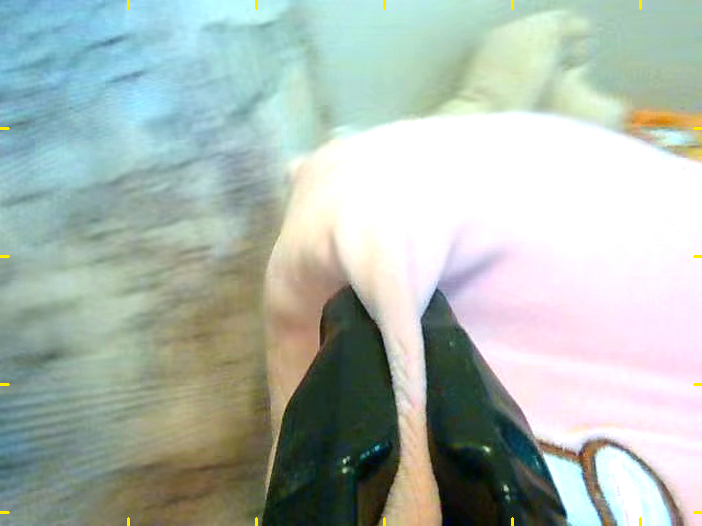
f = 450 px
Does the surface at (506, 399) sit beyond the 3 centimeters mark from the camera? yes
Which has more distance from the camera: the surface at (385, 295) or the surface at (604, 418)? surface at (604, 418)
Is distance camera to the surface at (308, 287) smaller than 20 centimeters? yes
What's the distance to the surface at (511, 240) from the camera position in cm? 11.3
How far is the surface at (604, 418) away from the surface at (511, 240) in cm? 4.6
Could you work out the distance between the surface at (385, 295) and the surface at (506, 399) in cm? 2.3
